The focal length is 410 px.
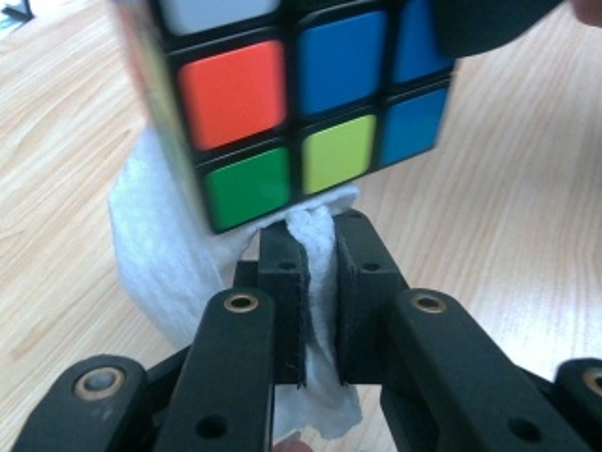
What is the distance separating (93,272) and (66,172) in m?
0.081

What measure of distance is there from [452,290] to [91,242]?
18.9 cm

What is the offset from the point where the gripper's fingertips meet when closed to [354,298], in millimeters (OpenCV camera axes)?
(8, 7, -36)

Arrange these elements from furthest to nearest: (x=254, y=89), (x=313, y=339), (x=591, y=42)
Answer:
(x=591, y=42), (x=313, y=339), (x=254, y=89)

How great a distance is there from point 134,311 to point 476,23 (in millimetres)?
182

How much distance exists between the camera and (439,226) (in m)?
0.218

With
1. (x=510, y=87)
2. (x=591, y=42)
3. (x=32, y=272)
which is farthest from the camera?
(x=591, y=42)

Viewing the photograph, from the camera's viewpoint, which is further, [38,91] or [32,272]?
[38,91]

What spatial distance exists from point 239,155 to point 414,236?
0.533 feet

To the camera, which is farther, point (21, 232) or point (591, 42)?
point (591, 42)

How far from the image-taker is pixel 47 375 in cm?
17.5

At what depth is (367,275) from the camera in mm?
75

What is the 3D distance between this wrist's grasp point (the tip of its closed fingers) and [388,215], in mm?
119

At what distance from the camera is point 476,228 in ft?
0.713

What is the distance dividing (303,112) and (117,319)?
163mm

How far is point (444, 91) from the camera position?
8.2 centimetres

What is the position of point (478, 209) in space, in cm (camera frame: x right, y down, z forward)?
(9.4, -0.9, 22.4)

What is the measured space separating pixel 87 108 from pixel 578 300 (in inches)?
12.39

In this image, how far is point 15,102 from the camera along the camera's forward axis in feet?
0.940

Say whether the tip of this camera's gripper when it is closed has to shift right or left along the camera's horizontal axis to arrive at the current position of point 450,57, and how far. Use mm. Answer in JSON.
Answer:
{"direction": "right", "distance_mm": 24}

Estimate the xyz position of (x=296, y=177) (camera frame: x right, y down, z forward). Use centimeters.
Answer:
(-0.1, -0.9, 8.0)

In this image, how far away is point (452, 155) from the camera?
24.7 cm

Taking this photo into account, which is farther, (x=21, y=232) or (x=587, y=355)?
(x=21, y=232)

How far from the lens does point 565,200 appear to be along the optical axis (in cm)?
22.7

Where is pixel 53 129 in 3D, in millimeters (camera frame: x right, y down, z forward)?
(-171, -67, 268)

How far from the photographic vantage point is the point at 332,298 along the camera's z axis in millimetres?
87

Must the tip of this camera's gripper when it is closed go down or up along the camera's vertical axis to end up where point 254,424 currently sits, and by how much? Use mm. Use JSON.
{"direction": "down", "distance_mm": 16}
